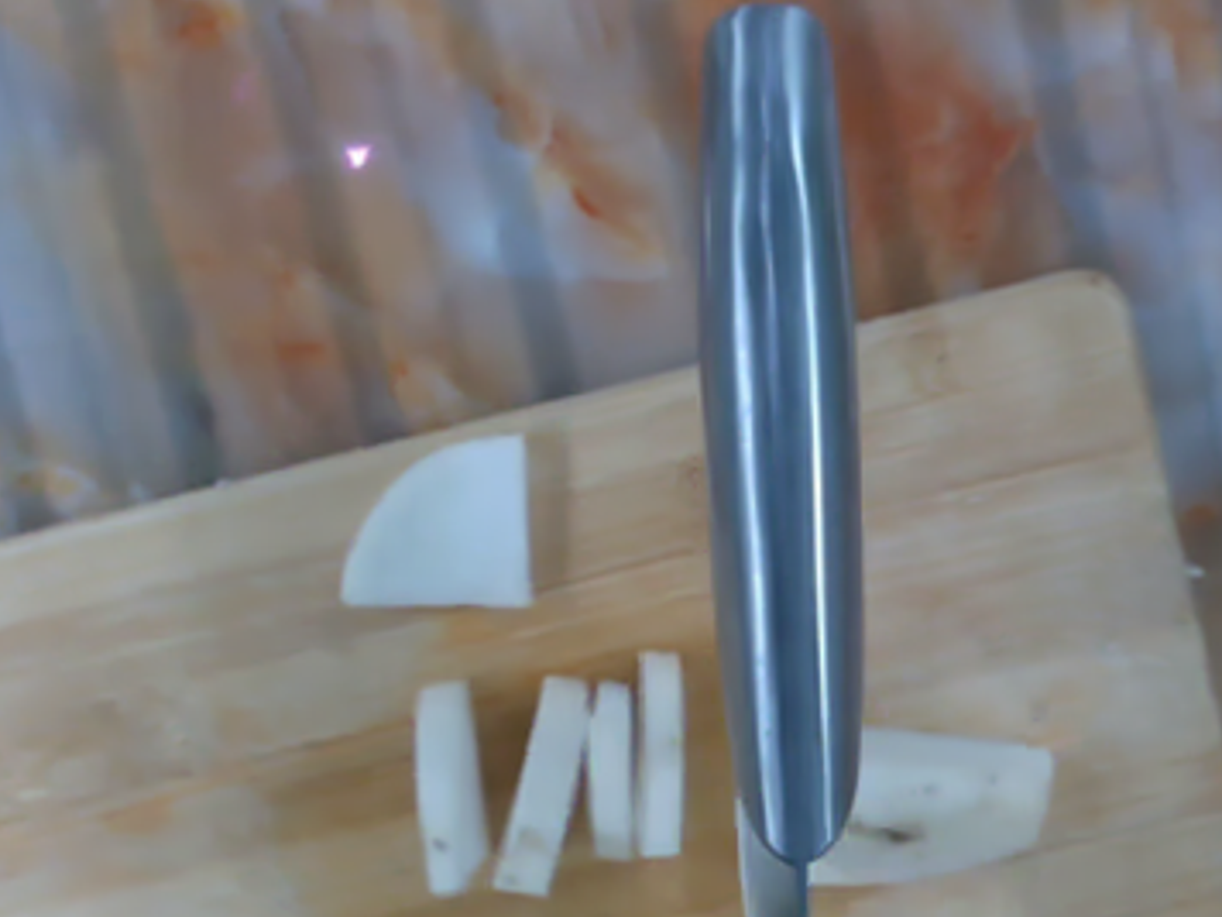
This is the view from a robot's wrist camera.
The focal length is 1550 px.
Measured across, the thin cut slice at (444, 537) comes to 3.3 cm.
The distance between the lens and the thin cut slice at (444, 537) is 32.2 cm.
